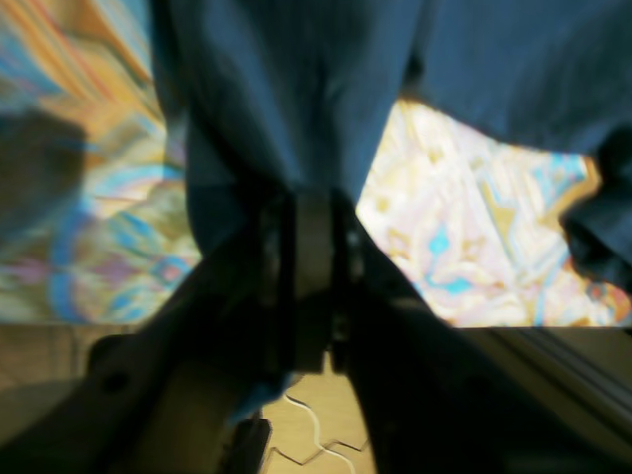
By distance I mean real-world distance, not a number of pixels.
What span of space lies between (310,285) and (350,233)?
0.048 ft

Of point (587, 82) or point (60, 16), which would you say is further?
point (587, 82)

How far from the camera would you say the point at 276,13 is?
0.140 m

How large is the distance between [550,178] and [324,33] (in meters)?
0.144

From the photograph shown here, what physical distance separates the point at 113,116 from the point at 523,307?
0.742ft

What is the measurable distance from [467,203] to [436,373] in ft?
0.523

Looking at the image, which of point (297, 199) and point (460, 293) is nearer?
point (297, 199)

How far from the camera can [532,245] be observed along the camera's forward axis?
232mm

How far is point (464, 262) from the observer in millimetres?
221

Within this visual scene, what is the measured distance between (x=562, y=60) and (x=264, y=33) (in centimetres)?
13.8

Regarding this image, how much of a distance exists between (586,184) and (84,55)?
229mm

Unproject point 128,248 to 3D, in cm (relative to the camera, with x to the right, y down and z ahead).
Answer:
(-7.3, 0.5, 16.6)

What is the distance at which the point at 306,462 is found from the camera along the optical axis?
1.306 metres

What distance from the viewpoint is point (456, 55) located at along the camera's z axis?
0.568 feet

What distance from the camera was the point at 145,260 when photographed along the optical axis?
17.0 cm

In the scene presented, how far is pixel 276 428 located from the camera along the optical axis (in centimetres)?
124.3

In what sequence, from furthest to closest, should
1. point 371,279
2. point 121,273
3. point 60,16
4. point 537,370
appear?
point 537,370 > point 121,273 > point 60,16 > point 371,279

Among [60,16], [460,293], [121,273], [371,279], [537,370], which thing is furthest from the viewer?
[537,370]

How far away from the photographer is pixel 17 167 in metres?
0.146

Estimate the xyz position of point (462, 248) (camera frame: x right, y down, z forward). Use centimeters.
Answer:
(7.3, 0.6, 21.8)

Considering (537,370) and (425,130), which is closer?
(425,130)

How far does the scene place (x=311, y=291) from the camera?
93mm

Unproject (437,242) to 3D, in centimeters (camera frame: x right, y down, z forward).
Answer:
(5.9, 0.3, 21.2)
